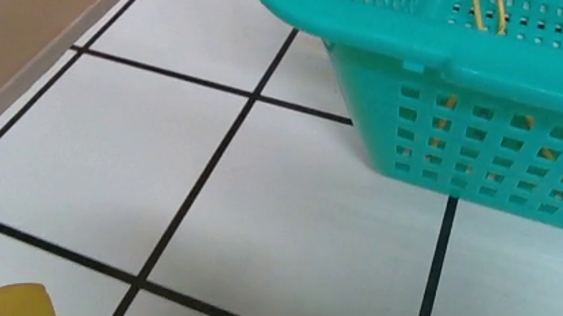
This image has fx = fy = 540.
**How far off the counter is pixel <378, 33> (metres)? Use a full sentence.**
Measured up from the counter, pixel <378, 33> is at 0.105 m.

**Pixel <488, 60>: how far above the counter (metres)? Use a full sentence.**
Pixel <488, 60> is 0.106 m above the counter.

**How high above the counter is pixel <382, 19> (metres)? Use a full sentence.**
Pixel <382, 19> is 0.106 m above the counter.

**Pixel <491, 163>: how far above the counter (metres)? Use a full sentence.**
Measured up from the counter, pixel <491, 163> is at 0.040 m.

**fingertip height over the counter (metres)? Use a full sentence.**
The fingertips are 0.091 m off the counter.

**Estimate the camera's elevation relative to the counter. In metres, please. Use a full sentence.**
The camera is 0.183 m above the counter.

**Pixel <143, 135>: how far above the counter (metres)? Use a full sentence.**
Pixel <143, 135> is 0.000 m above the counter.

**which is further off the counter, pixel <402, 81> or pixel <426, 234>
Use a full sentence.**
The one that's higher is pixel <402, 81>.

